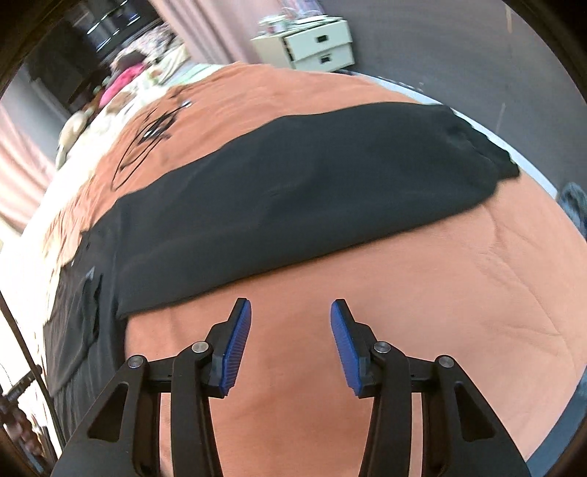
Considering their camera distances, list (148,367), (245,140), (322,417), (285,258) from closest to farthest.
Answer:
(148,367)
(322,417)
(285,258)
(245,140)

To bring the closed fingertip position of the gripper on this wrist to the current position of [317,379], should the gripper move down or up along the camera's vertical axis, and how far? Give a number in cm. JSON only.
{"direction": "down", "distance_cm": 4.5}

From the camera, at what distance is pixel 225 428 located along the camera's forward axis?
0.12m

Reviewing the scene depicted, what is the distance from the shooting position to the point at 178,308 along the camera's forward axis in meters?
0.17

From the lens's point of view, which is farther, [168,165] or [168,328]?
[168,165]

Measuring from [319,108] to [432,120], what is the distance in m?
0.12

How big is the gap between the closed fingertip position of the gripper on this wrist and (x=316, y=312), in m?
0.02

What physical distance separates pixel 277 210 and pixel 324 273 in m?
0.06

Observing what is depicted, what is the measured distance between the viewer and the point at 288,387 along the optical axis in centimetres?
12.9

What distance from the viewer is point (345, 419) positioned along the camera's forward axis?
4.29 inches

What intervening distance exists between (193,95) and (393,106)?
1.622ft

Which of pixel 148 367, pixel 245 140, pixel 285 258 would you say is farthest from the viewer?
pixel 245 140

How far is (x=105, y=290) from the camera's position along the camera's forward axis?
22.0 centimetres

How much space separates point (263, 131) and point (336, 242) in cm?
14.6

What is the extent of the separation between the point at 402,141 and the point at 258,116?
182 millimetres

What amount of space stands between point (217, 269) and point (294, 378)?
0.10 meters

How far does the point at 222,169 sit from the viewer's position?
0.22 metres

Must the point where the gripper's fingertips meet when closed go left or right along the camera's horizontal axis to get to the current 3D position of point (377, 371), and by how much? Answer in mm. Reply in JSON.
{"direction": "right", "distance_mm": 27}

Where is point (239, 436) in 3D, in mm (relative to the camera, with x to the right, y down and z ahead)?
(-38, 131, 117)

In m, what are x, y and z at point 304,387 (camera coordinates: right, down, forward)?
(0.006, 0.087, 0.126)

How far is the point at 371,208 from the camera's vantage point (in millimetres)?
153

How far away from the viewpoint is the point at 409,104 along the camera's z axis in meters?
0.17

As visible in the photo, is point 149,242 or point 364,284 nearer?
point 364,284

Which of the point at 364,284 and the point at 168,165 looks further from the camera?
the point at 168,165

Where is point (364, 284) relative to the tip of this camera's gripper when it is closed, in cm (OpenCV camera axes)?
(4.3, -1.3, 1.2)

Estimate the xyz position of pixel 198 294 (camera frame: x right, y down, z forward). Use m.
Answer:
(-0.076, 0.037, 0.172)

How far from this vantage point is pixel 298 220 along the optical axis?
166mm
